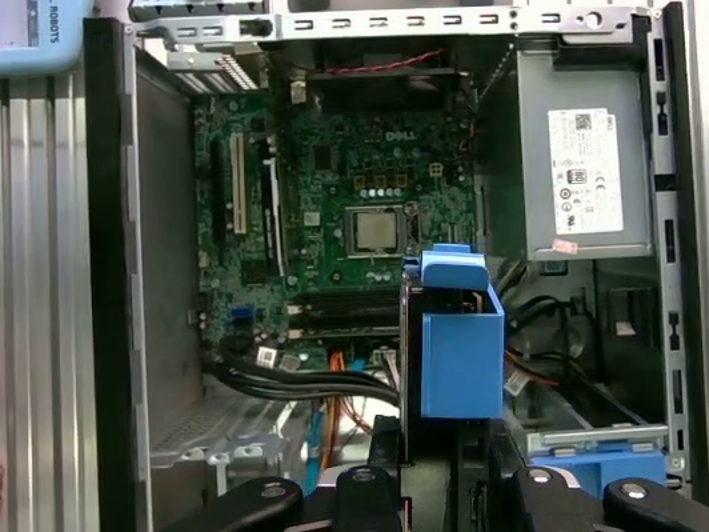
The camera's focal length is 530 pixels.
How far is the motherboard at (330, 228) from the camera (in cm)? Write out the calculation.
True size ~ 24.1 cm
Edge pixels: (199, 232), (476, 225)
Size in pixels = sqrt((476 - 199)**2 + (232 - 225)**2) = 277 px
Distance = focal length * true size / size in pixels = 530 * 24.1 / 277 = 46.1 cm
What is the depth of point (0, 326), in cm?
46.4
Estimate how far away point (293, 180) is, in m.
0.437
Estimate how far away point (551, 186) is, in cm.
32.7
